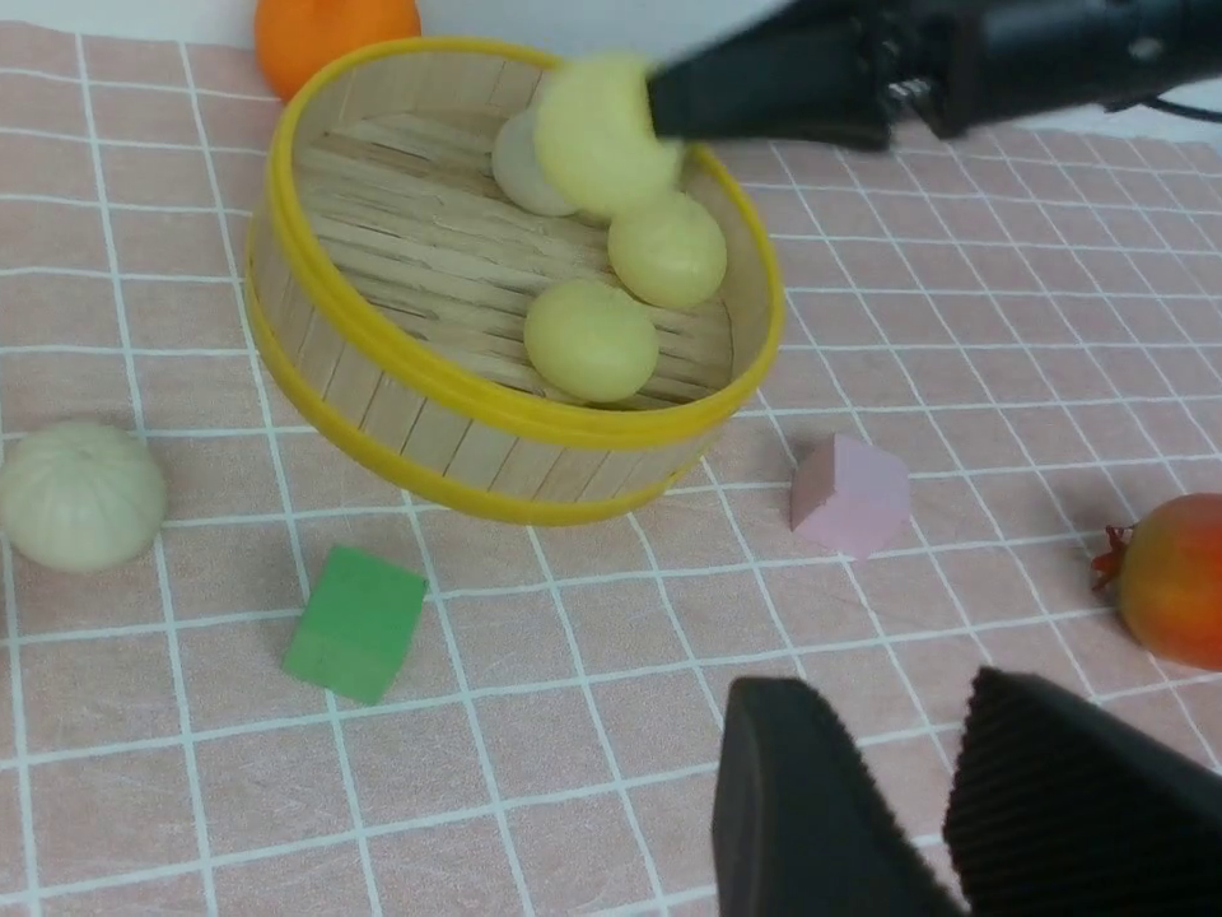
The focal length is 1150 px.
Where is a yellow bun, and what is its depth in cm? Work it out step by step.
Position in the image: (609, 163)
Opposite edges: (573, 61), (631, 206)
Span in pixels = sqrt((631 - 573)**2 + (206 - 61)**2) = 156 px
Actual span ~ 5.2 cm
Depth = focal length * actual span / span in pixels = 1150 * 5.2 / 156 = 38.3 cm
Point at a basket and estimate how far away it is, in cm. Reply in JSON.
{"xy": [399, 269], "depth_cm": 46.4}
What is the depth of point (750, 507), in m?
0.496
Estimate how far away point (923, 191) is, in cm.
69.2
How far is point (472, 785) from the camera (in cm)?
38.8
